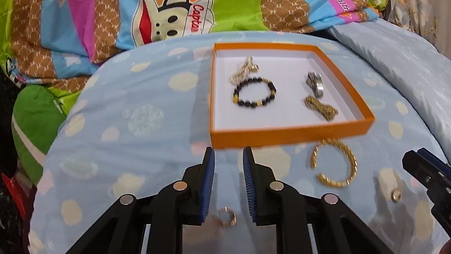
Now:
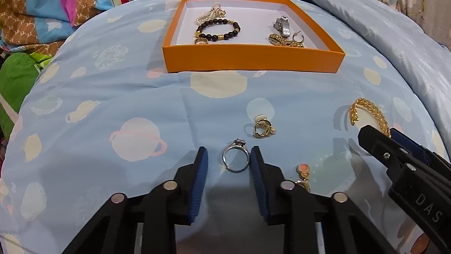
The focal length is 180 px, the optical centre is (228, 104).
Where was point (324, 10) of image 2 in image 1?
[347, 48]
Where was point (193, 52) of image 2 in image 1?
[240, 135]
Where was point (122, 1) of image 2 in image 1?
[145, 42]
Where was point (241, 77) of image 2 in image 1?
[285, 156]
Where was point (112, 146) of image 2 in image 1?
hidden
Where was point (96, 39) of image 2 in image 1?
[124, 92]
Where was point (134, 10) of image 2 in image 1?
[161, 57]
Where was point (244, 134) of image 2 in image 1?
hidden
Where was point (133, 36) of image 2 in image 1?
[166, 94]
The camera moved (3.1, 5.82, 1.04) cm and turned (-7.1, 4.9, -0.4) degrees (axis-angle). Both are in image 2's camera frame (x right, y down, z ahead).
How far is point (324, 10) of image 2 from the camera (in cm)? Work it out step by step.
Match in image 1: (347, 48)
Lens distortion: too large to triangulate
Depth ~ 40.2 cm
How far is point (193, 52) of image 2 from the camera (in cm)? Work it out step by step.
Match in image 1: (240, 135)
Lens distortion: small
With the camera's turn undone = (240, 135) rotated by (7.1, -4.9, 0.4) degrees = (224, 112)
Disparity in y = 112 - 52 = 60 px
Pixels from centre = 112 - 104 = 8 px
Depth = (focal length * move down - pixels from centre * move ahead) / disparity = (180 * 5.82 - 8 * 1.04) / 60 = (1047.6 - 8.32) / 60 = 1039.28 / 60 = 17.3 cm
